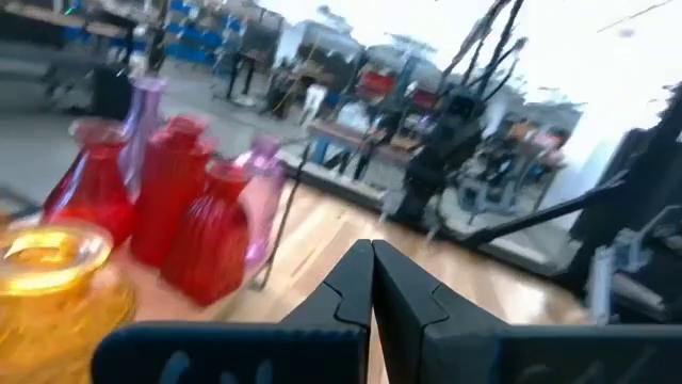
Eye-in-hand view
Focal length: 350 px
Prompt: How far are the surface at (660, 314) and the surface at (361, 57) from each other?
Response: Looks like 4482 millimeters.

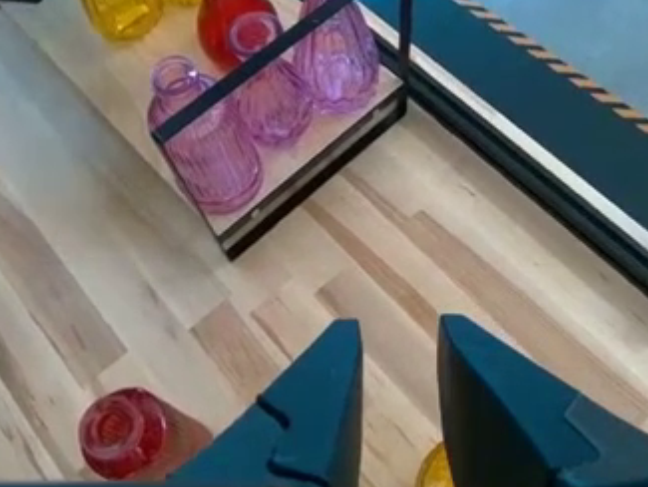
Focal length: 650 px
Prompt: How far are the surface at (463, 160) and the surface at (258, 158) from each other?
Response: Looks like 176 millimeters.

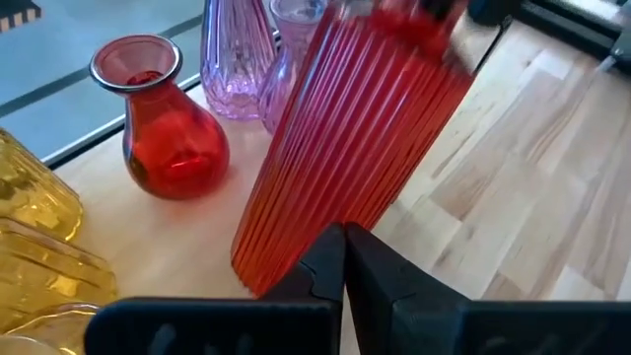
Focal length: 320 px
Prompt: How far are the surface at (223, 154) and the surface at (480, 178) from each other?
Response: Looks like 253 millimeters.

